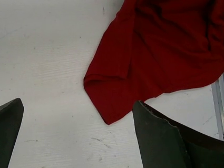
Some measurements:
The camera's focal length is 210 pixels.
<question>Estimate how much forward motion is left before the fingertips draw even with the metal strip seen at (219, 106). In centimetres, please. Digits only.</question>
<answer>13.5</answer>
